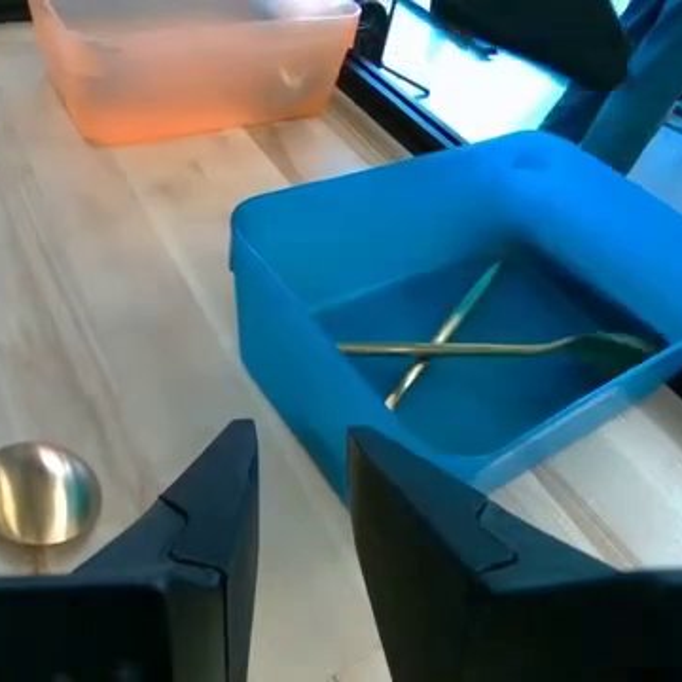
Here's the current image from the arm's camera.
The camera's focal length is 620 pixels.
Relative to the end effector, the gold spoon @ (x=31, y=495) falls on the left.
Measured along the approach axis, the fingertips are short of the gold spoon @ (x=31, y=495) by 2.9 in.
